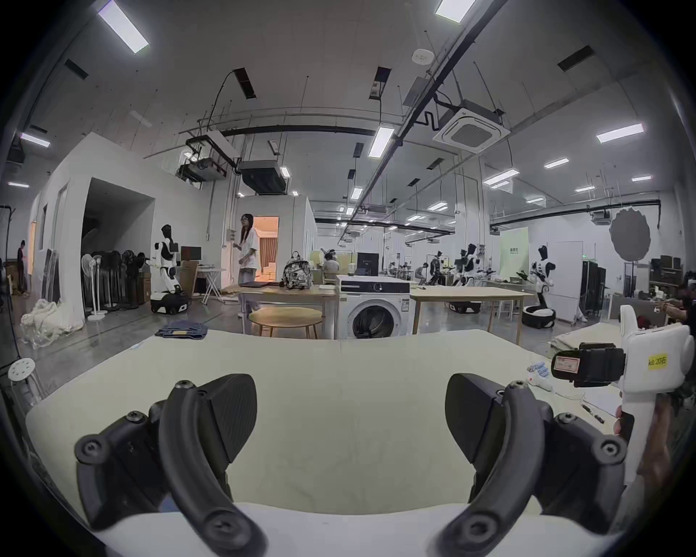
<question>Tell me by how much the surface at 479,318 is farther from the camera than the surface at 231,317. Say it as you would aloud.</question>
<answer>sixty-five centimetres</answer>
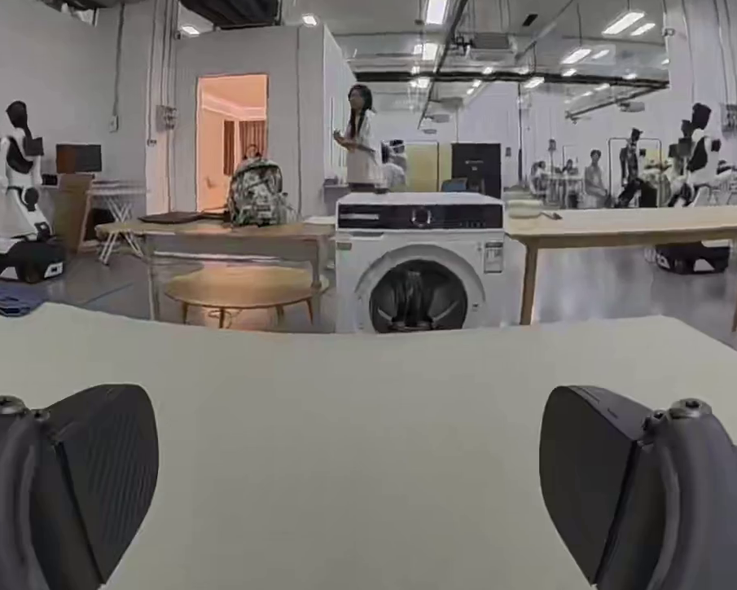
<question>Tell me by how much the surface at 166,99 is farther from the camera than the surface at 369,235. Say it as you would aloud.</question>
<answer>four hundred thirty-seven centimetres</answer>
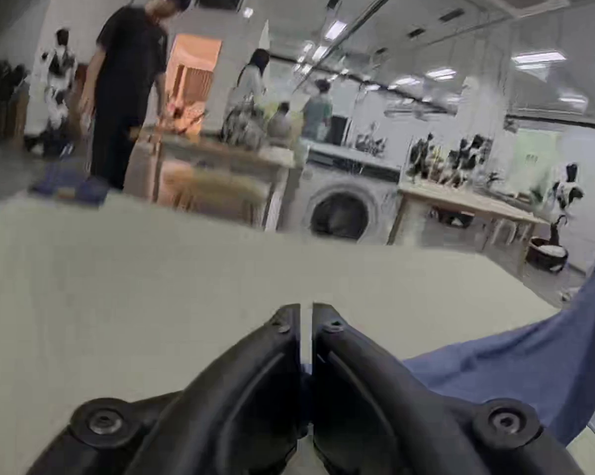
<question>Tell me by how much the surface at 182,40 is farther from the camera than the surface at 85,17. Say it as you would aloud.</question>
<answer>one hundred ninety-six centimetres</answer>
